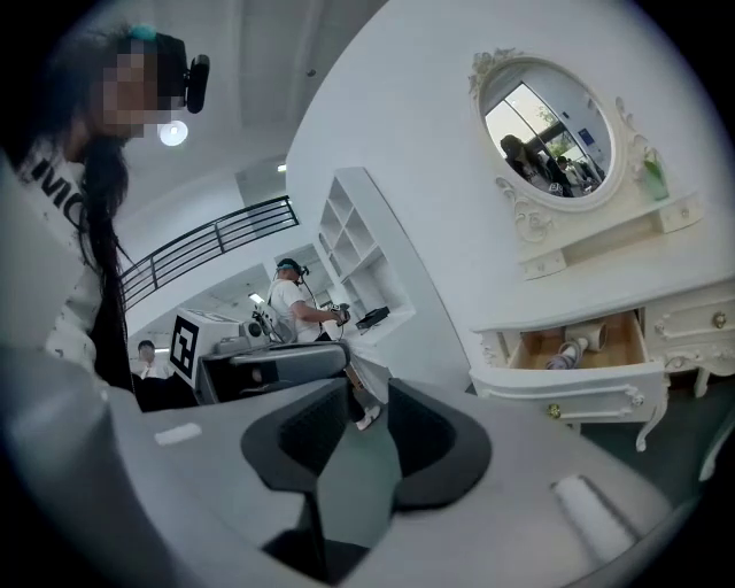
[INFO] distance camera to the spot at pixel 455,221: 81.1 cm
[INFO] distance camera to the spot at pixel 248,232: 272.0 cm
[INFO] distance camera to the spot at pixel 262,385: 10.6 cm
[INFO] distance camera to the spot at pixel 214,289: 241.5 cm
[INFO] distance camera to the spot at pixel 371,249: 113.4 cm
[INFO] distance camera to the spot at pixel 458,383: 105.0 cm
